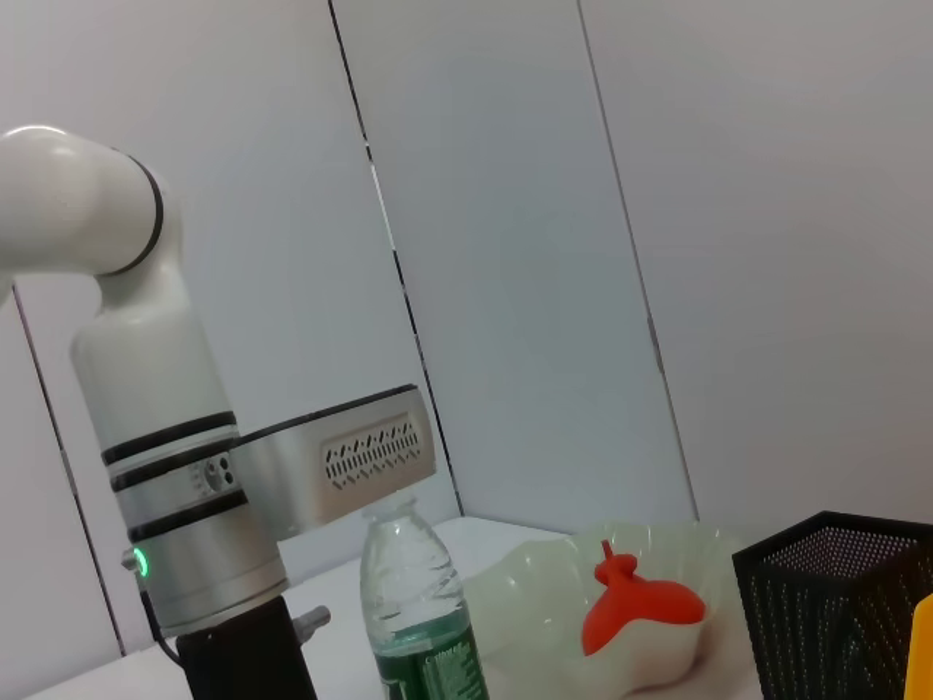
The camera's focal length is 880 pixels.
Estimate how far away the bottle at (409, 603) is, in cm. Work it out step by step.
Physical size ≈ 5.9 cm
Endpoints: (365, 614), (462, 591)
Size in pixels = sqrt((462 - 365)^2 + (614 - 591)^2) = 100 px
Depth = focal length * physical size / size in pixels = 880 * 5.9 / 100 = 51.9 cm
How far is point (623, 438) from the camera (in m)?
0.80
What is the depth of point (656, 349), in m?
0.73
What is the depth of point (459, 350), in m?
1.00
